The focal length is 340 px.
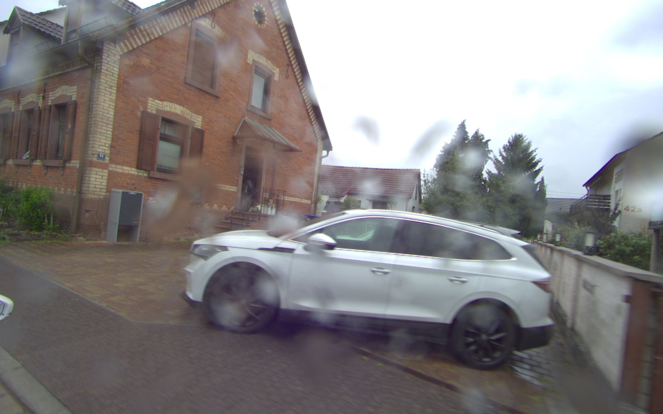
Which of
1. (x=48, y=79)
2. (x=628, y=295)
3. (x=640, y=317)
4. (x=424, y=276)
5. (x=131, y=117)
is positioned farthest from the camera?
(x=48, y=79)

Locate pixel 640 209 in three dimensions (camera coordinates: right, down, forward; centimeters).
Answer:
(1688, -34, 1869)

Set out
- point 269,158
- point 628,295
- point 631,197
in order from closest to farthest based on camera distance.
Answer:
point 628,295
point 269,158
point 631,197

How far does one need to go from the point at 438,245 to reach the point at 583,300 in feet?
8.67

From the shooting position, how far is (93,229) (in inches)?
332

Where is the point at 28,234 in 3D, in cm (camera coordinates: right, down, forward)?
(-706, 40, 789)

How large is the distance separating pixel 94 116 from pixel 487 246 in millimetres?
9212

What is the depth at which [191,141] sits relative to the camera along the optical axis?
10.6 metres

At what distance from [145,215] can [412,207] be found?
26401 millimetres

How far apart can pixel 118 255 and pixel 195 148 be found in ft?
14.6

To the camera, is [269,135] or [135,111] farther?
[269,135]

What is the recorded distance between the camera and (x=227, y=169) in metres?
12.0

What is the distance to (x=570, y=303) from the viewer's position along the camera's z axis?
568cm

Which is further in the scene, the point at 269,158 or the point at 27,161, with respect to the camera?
the point at 269,158

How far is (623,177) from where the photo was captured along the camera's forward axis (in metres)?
20.3

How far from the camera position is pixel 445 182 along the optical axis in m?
25.5

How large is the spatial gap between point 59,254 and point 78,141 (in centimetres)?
354

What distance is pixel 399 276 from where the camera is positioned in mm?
3787

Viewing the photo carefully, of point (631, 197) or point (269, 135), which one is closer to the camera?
point (269, 135)

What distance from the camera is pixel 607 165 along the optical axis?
21502 millimetres

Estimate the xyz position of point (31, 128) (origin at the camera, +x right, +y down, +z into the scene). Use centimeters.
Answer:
(-974, -273, 1101)

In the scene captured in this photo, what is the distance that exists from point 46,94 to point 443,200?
2158 cm

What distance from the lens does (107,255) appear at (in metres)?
7.11
